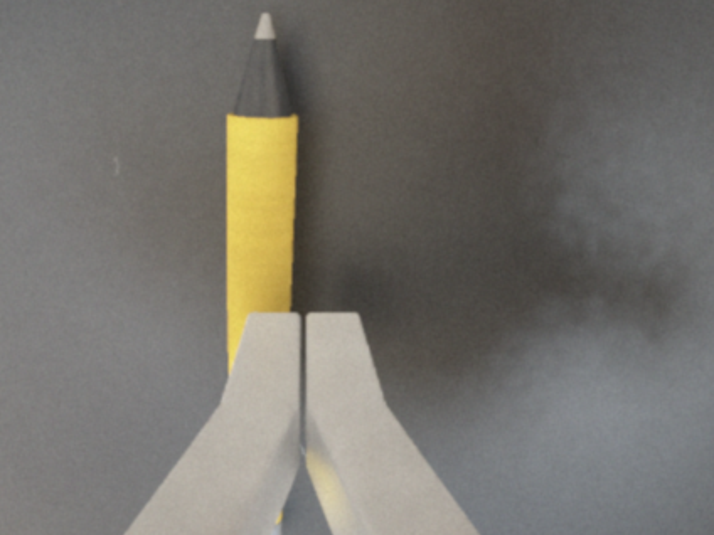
Query: how far away is the marker located at column 260, row 195 from the camera in this shot
A rough figure will do.
Result: Around 8 centimetres.
Query: what is distance of the point at column 421, row 152 to the camera
A rough figure will do.
Result: Around 8 centimetres.
Query: What's farther from the viewpoint: the point at column 117, row 515 or the point at column 499, row 78?
Result: The point at column 117, row 515.
Query: For this image, determine the depth of the point at column 202, row 226. A rough figure will do.
Result: Around 10 centimetres.
Query: How much larger is the depth of the point at column 218, row 389 than that of the point at column 539, row 192? A rough figure will do.
Result: Around 3 centimetres.
Query: For this image, determine the depth of the point at column 239, row 216. A rough figure will do.
Result: Around 8 centimetres.
Query: For the log: distance between the marker located at column 260, row 195 and the point at column 421, row 152? A rough figure will do.
Result: Around 3 centimetres.
